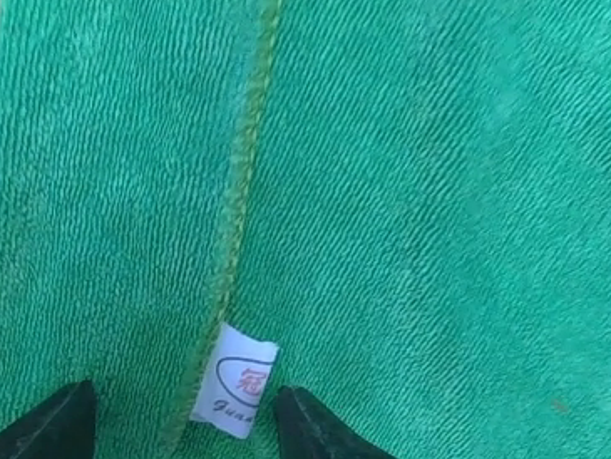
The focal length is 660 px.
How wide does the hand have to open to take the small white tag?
1.4 cm
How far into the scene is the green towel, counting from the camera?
13.4 cm
